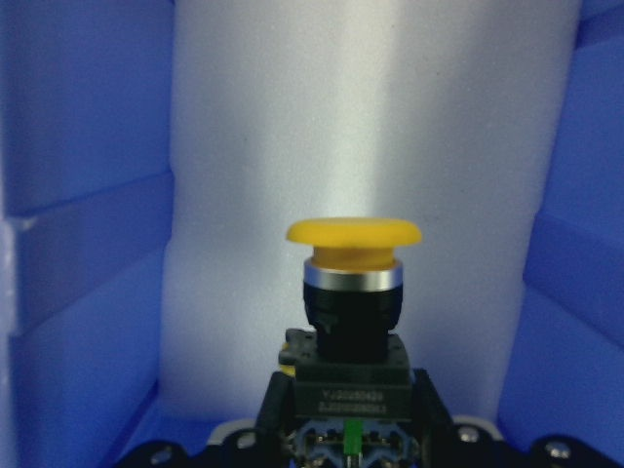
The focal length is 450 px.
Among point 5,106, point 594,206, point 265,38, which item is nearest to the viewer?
point 5,106

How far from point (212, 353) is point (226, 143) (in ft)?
0.343

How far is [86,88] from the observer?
0.463 feet

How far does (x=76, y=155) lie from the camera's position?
0.458ft

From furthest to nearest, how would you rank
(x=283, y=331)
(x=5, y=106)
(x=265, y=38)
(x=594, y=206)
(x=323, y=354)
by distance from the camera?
1. (x=283, y=331)
2. (x=265, y=38)
3. (x=594, y=206)
4. (x=323, y=354)
5. (x=5, y=106)

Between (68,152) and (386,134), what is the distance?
128mm

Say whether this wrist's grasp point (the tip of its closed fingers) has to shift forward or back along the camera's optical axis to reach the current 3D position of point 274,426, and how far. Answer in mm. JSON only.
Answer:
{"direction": "back", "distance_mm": 45}

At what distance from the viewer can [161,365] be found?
0.231 meters

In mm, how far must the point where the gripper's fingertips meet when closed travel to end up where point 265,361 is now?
78

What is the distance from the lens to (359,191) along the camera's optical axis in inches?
8.25

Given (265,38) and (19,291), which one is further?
(265,38)

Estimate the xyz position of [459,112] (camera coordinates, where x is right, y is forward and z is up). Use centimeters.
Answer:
(6.4, 20.1, 5.4)

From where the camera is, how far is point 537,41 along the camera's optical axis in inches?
7.62

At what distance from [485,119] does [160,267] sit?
164 mm

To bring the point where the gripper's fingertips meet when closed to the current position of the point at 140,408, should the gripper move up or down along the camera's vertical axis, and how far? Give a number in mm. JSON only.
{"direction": "down", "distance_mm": 25}

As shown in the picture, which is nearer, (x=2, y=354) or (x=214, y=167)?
(x=2, y=354)

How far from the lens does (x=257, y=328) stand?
0.225m

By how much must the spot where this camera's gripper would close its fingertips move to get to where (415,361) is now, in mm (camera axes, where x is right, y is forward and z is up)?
(39, 66, -6)

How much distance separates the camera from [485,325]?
0.223m

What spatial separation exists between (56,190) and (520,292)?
0.655 ft

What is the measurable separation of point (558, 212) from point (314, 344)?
12.7 centimetres

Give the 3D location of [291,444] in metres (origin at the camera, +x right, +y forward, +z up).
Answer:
(-0.006, 0.118, -0.055)

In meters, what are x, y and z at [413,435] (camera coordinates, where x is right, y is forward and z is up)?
(0.026, 0.120, -0.053)

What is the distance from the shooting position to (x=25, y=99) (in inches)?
4.57

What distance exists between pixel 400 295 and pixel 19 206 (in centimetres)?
10.9

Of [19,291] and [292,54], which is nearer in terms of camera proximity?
[19,291]

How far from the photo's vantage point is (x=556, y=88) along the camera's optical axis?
0.649 ft
